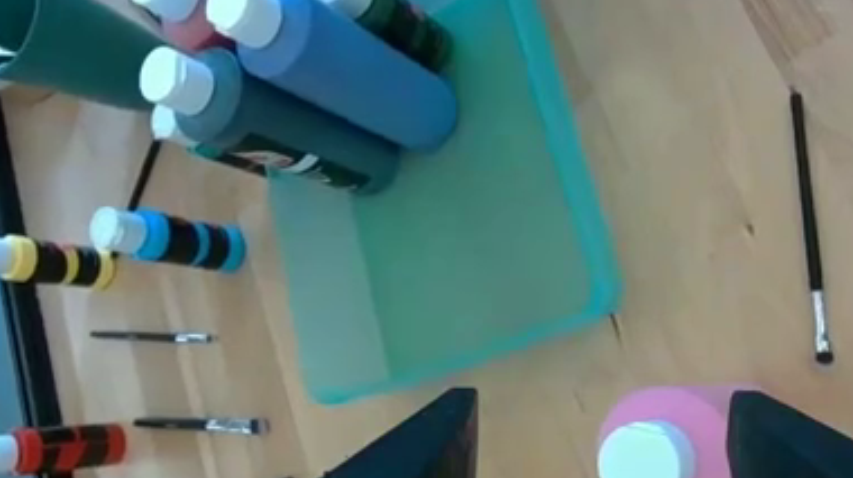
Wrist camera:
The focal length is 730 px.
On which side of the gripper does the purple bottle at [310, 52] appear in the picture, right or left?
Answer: left
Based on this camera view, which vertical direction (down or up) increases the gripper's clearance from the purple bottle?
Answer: down
